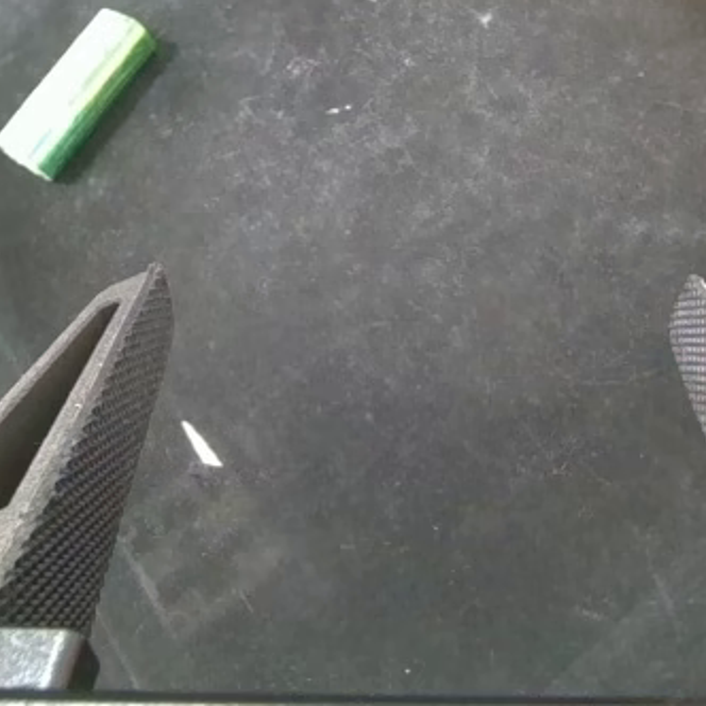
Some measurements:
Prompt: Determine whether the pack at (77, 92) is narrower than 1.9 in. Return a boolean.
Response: True

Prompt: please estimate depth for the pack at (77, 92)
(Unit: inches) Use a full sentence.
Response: Looking through the camera, the pack at (77, 92) is about 12.0 in away.

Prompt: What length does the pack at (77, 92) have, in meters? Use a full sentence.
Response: In the real world, the longest dimension of the pack at (77, 92) is about 0.084 m.

